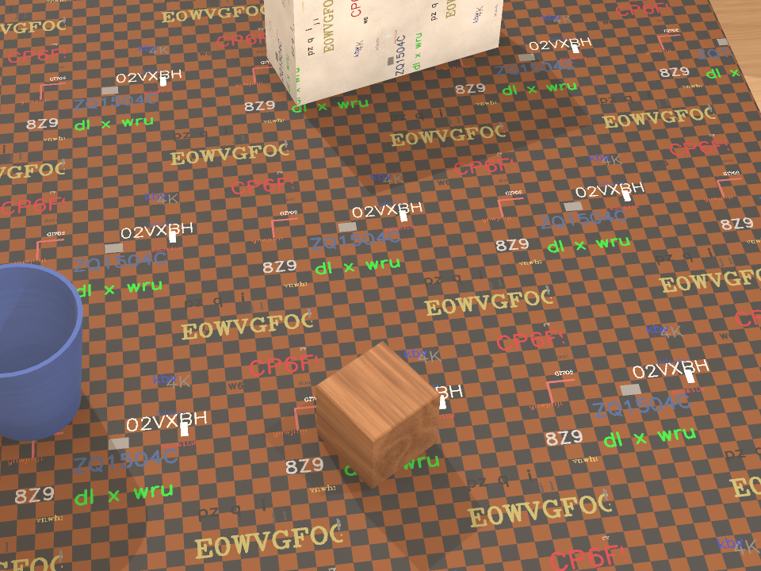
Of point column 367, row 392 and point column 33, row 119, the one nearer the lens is point column 367, row 392.
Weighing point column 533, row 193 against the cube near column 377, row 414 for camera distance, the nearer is the cube near column 377, row 414.
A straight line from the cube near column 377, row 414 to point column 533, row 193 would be 0.26 m long.
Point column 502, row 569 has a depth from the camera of 0.82 m.
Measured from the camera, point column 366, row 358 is 0.85 m away.
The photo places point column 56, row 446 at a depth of 0.87 m.
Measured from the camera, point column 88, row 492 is 0.85 m away.
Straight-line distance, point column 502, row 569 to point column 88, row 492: 0.25 m.
